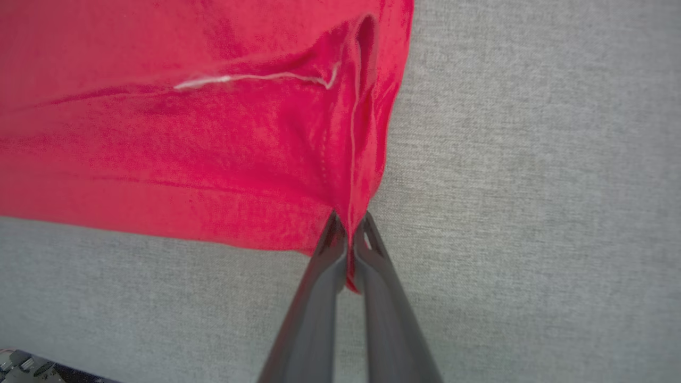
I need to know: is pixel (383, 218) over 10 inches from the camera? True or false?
false
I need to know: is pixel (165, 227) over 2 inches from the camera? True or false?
true
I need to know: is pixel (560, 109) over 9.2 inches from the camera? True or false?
false
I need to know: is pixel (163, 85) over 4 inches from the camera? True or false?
true
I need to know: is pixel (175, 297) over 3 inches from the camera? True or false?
true
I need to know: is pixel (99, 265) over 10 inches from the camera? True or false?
false
